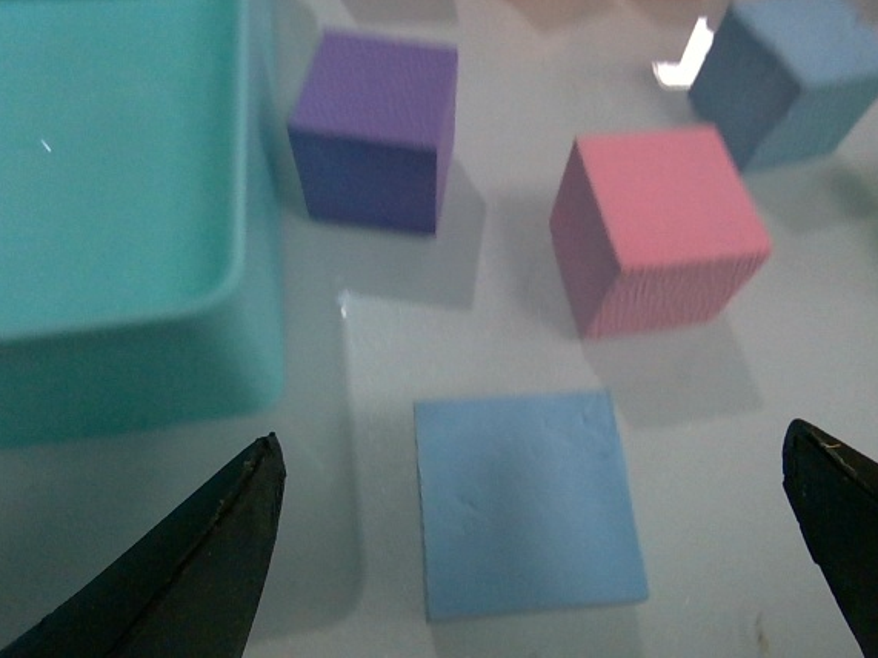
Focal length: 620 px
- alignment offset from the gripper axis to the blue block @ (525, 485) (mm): 10 to the right, 64 down
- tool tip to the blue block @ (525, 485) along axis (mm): 47
